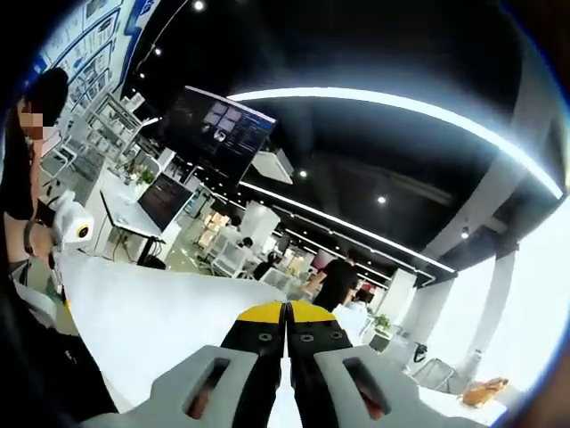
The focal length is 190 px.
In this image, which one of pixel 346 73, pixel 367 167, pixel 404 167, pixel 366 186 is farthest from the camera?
pixel 366 186

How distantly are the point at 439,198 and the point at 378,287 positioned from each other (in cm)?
394.1

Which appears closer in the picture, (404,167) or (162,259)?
(162,259)

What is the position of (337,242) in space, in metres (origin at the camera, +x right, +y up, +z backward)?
(1.607, -0.820, -5.676)

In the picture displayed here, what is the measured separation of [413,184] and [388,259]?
3.613m

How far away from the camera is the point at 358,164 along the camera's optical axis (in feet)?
8.782

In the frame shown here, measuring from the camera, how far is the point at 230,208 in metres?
5.031

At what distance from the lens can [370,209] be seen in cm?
356.1

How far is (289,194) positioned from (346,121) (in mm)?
3020

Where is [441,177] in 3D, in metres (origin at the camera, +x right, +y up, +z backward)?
(2.118, 0.528, -1.860)

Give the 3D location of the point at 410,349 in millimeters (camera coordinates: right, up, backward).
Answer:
(1871, -2003, -1802)

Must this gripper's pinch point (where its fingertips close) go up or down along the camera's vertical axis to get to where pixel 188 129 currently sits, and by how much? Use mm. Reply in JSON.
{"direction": "up", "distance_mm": 474}

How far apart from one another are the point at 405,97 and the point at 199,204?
18.463ft

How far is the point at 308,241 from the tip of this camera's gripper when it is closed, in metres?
5.594

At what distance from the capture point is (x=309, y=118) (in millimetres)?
2419

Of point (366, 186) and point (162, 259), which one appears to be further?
point (366, 186)

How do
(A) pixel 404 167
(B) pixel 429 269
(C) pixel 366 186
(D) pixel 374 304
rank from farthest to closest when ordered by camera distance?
(D) pixel 374 304
(B) pixel 429 269
(C) pixel 366 186
(A) pixel 404 167

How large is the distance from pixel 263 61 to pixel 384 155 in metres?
2.054

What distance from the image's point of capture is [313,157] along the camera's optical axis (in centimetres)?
319.7

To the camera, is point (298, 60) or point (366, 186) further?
point (366, 186)

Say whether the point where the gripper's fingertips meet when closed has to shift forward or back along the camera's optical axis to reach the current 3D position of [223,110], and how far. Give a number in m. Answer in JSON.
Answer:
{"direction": "forward", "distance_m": 0.612}

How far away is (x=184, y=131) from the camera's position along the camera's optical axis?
29.41 inches

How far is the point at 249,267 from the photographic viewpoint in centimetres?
333.9

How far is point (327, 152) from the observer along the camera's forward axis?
289.7 cm

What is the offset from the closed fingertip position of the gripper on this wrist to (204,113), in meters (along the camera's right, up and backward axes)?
(-0.400, 0.548, -0.612)

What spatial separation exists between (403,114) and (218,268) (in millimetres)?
3461

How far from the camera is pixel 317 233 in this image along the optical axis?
5752 millimetres
